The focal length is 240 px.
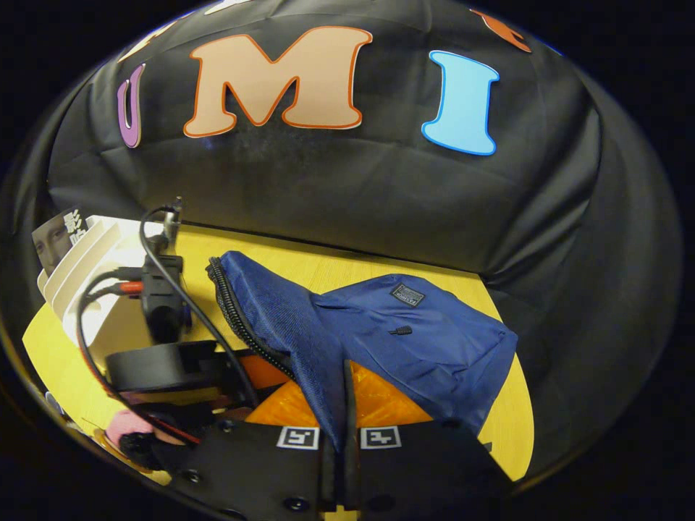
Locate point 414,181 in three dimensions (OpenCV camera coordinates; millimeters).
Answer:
(141, -187, 449)

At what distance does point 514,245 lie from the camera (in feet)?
1.647

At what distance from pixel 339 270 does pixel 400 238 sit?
16.9cm

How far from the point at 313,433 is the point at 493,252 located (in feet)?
2.036

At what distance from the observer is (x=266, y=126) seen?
38.4 centimetres

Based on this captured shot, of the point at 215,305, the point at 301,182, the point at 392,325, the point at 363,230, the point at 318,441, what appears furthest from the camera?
the point at 363,230

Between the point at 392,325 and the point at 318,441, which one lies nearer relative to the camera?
the point at 318,441

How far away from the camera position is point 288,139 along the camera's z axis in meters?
0.408

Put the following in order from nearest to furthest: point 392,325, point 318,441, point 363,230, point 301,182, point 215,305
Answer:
1. point 318,441
2. point 392,325
3. point 215,305
4. point 301,182
5. point 363,230

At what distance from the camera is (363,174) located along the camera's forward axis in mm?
453

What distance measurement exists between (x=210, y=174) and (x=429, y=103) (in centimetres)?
52.2

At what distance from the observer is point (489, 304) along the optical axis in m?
0.498

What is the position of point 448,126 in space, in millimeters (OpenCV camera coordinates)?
(204, -304, 363)

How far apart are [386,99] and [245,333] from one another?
480mm

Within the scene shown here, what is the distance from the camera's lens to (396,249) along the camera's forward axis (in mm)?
567

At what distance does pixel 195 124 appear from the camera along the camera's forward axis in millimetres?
331

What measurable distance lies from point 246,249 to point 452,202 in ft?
1.733

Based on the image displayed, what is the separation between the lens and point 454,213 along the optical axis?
1.580 ft

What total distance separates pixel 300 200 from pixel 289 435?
1.666 feet

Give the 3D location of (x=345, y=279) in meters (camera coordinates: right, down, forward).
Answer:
(-0.004, 0.049, 0.518)

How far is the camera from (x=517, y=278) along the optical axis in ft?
1.827

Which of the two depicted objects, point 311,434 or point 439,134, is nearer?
point 311,434

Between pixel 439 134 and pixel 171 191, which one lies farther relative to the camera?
pixel 171 191
